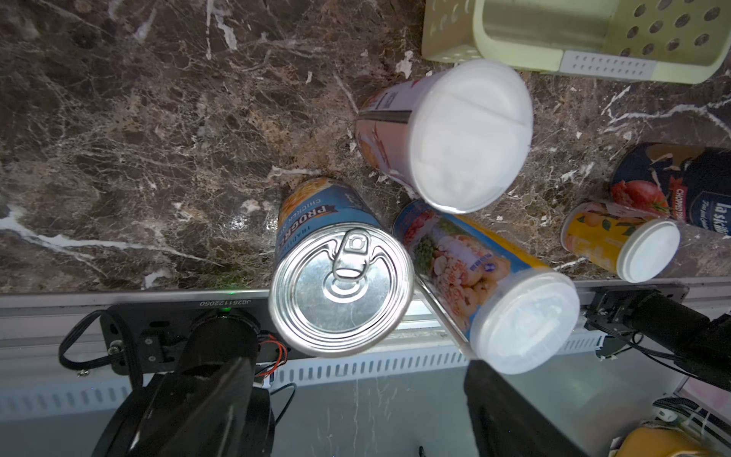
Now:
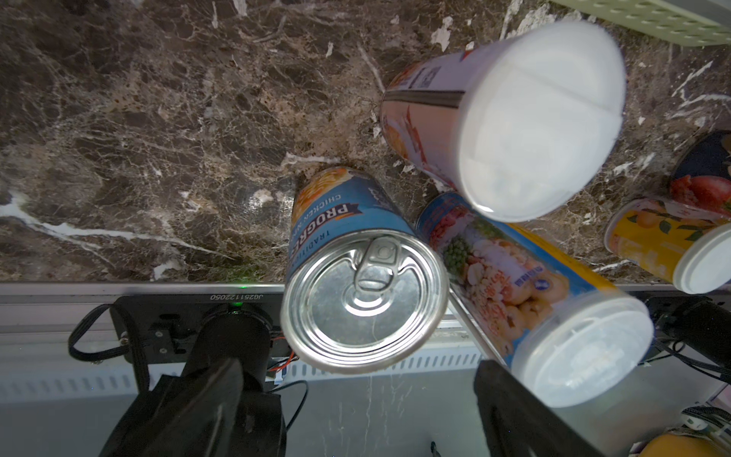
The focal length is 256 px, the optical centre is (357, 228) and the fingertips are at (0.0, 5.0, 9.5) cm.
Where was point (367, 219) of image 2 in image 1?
[342, 216]
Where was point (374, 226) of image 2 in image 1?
[348, 220]
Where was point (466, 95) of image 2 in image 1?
[412, 113]
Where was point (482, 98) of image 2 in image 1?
[423, 115]
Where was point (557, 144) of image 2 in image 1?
[486, 150]
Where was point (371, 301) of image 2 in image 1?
[348, 288]
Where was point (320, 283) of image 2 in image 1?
[303, 273]
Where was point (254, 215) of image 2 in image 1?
[242, 224]
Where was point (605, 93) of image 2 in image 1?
[518, 111]
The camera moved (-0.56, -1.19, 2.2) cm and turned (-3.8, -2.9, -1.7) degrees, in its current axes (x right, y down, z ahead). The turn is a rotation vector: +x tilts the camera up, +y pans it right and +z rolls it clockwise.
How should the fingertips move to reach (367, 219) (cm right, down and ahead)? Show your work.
Same point in image 1: (342, 216)
Lens distortion: small
Without the rotation = (342, 216) rotated by (3.8, 2.9, 1.7) degrees = (356, 199)
Disparity in y = 199 - 219 = -20 px
Pixels from centre = 199 - 228 = -29 px
Depth = (focal length * move down - pixels from centre * move ahead) / disparity = (256 * (-1.19) - (-29) * 2.2) / (-20) = (-304.64 - (-63.8)) / (-20) = -240.84 / (-20) = 12.0 cm
Right of the camera = (x - centre x) * depth / focal length = (367 - 357) * 12.0 / 256 = 0.5 cm
Down from the camera = (y - centre y) * depth / focal length = (219 - 228) * 12.0 / 256 = -0.4 cm
From the fingertips = (right, down, depth) - fingertips = (0.5, -0.4, 12.0) - (0.0, 5.0, 9.5) = (0.5, -5.4, 2.5) cm
Is that point where the fingertips would close? no
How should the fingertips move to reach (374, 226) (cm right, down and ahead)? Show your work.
Same point in image 1: (348, 220)
Lens distortion: small
Without the rotation = (348, 220) rotated by (3.8, 2.9, 1.7) degrees = (361, 203)
Disparity in y = 203 - 226 = -23 px
Pixels from centre = 203 - 228 = -25 px
Depth = (focal length * move down - pixels from centre * move ahead) / disparity = (256 * (-1.19) - (-25) * 2.2) / (-23) = (-304.64 - (-55)) / (-23) = -249.64 / (-23) = 10.9 cm
Right of the camera = (x - centre x) * depth / focal length = (374 - 357) * 10.9 / 256 = 0.7 cm
Down from the camera = (y - centre y) * depth / focal length = (226 - 228) * 10.9 / 256 = -0.1 cm
From the fingertips = (right, down, depth) - fingertips = (0.7, -0.1, 10.9) - (0.0, 5.0, 9.5) = (0.7, -5.1, 1.4) cm
Is that point where the fingertips would close? no
